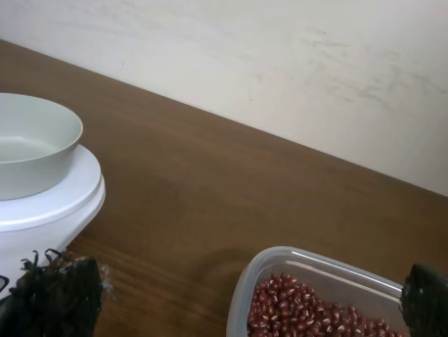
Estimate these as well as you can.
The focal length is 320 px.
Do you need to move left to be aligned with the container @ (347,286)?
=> Nope
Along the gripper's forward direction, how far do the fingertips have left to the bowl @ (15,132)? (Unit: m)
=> Roughly 0.224m
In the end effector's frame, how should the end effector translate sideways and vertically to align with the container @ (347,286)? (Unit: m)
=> 0.073m to the right and 0.129m down
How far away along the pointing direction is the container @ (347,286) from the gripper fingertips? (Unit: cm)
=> Roughly 12.0cm
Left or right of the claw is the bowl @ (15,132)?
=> Left
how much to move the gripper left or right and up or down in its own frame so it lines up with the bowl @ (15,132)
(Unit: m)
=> 0.243m to the left and 0.035m down
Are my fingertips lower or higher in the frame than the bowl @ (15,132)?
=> Lower
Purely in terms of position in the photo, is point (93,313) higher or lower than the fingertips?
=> Lower
